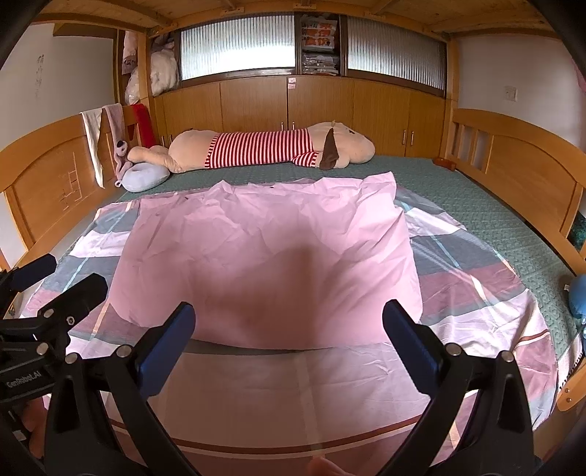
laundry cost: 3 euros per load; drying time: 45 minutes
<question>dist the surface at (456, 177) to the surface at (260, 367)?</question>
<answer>About 133.7 cm apart.</answer>
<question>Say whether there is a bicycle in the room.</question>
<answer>No, there is no bicycle in view.</answer>
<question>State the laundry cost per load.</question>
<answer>3 euros per load</answer>
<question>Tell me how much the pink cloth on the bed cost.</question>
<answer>I can't tell the pink cloth's cost from a photo.</answer>
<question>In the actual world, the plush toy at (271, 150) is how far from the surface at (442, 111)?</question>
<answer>Just about 119.0 cm.</answer>
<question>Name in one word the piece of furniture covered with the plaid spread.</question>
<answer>Bed</answer>
